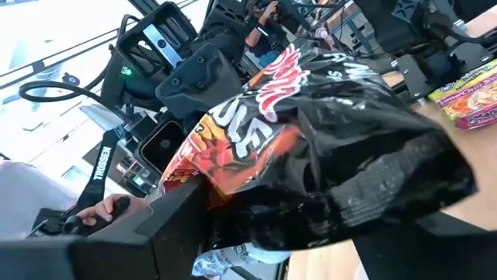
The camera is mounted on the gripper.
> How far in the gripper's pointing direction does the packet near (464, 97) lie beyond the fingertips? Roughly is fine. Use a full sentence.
The axial distance from the jaws to the packet near (464, 97) is 11 inches.
